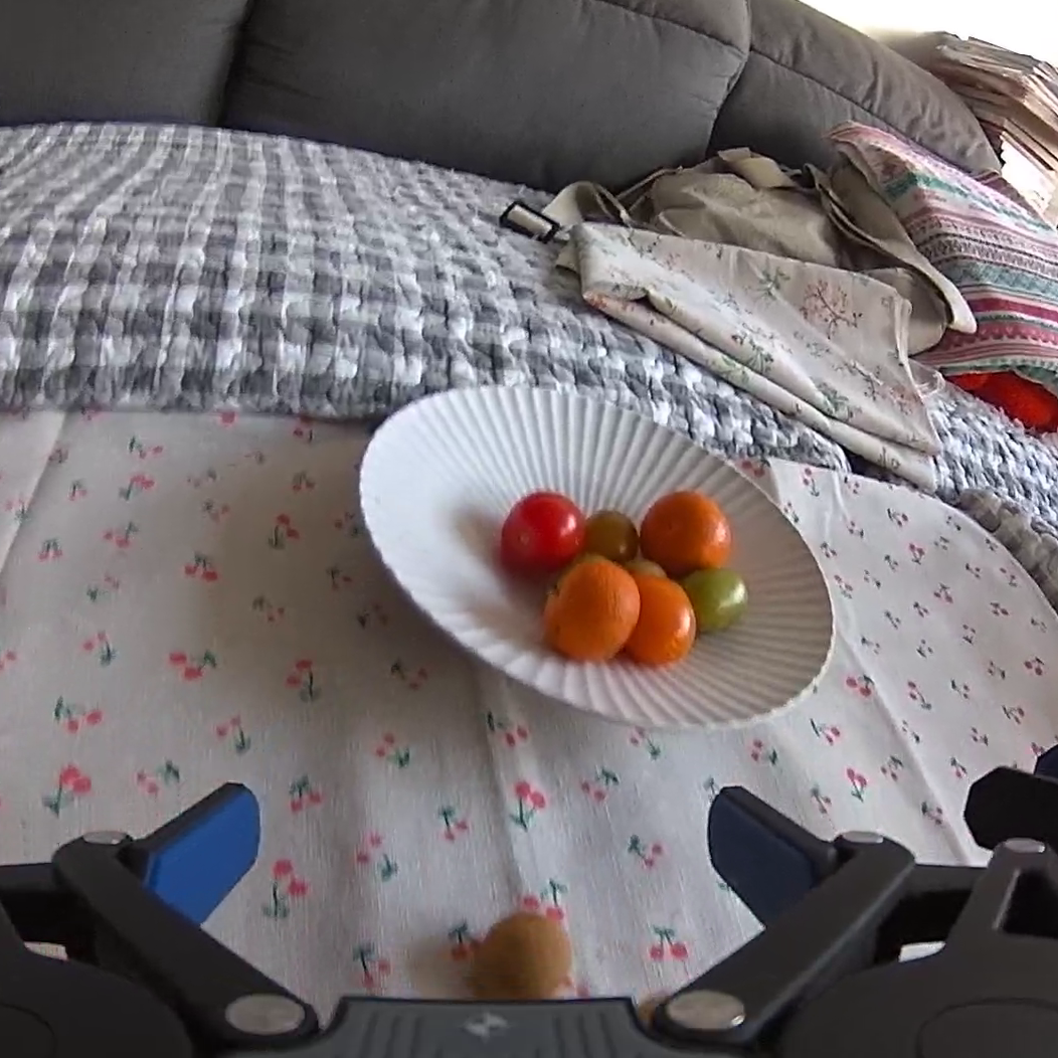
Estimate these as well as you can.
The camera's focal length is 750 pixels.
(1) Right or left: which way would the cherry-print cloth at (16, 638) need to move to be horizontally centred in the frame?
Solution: right
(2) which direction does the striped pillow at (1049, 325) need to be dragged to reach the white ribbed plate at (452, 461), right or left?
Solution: left
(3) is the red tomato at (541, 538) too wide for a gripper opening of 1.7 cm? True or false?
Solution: true
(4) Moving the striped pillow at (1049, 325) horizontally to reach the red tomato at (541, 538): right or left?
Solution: left
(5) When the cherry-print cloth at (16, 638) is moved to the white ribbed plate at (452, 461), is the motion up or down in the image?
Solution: up
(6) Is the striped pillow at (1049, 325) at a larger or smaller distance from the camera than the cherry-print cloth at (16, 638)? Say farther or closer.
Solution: farther
